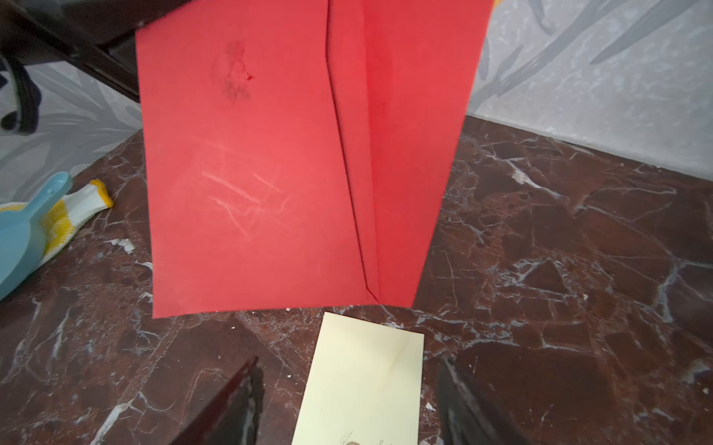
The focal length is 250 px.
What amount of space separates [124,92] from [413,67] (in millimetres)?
172

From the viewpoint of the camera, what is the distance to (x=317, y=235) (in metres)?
0.12

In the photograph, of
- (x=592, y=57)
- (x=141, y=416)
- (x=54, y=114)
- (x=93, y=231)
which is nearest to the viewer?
(x=141, y=416)

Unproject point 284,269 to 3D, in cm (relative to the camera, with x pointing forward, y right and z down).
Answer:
(12.6, -3.2, 2.1)

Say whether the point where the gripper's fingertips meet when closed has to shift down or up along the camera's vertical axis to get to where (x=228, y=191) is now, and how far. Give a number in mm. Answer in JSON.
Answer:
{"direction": "up", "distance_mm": 66}

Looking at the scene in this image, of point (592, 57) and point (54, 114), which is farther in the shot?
point (54, 114)

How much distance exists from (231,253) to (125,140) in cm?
55.5

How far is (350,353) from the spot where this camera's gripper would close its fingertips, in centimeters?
18.4

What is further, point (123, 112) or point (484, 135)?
point (123, 112)

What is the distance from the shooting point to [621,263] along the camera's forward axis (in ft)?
0.95

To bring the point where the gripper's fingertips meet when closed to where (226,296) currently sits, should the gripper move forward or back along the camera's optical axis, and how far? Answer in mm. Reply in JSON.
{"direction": "forward", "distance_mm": 34}

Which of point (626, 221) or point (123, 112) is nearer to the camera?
point (626, 221)

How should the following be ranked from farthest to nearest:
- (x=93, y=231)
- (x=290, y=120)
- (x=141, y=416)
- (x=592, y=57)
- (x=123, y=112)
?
(x=123, y=112)
(x=93, y=231)
(x=592, y=57)
(x=141, y=416)
(x=290, y=120)

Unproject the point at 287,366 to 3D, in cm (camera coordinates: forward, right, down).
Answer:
(26.3, -6.3, 13.9)

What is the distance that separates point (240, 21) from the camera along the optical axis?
11.7 cm

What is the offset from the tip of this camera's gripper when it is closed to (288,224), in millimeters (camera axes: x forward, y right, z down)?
(29, -30, -51)

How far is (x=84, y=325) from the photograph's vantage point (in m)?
0.31

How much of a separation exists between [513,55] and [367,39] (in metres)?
0.41

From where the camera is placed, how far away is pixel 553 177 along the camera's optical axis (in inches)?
14.21

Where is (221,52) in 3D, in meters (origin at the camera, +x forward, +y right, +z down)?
(0.119, -0.060, -0.076)

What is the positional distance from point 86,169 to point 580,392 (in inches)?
30.40

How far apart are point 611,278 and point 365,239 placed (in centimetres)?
34.0

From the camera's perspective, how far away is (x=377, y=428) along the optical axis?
229 mm

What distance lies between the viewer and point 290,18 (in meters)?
0.12

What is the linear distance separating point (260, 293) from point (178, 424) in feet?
0.74

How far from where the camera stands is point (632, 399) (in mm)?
227

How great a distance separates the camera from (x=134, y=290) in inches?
12.75
